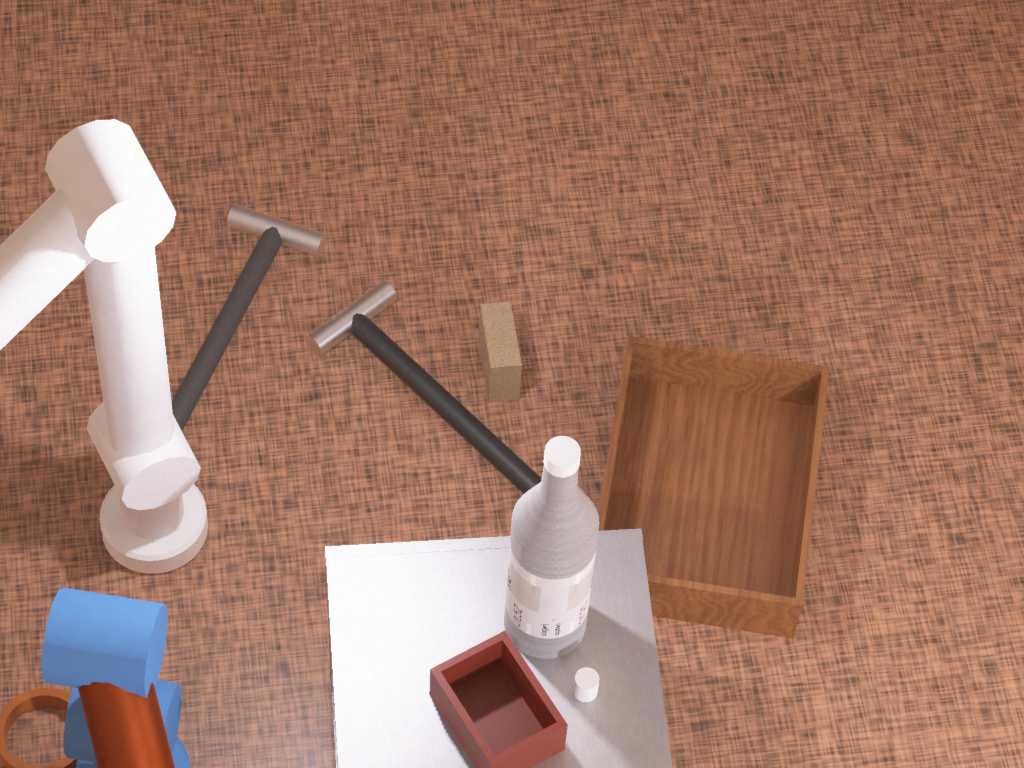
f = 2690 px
### Which one is less deep in the scene, the bottle seen at 551,558 or the hammer seen at 417,379?
the bottle

### distance camera the cap seen at 586,684
242 cm

### Can you measure the cap seen at 586,684 to the bottle seen at 551,558?
17 cm

